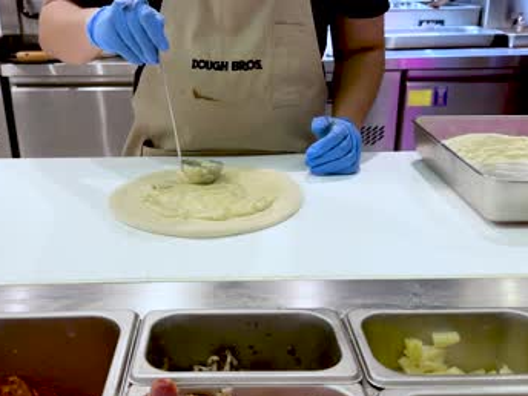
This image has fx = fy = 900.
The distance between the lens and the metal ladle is 120.4 centimetres.
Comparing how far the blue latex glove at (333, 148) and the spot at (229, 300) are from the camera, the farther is the blue latex glove at (333, 148).
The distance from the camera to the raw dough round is 112.2 centimetres.
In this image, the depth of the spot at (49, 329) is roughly 90.2 centimetres.
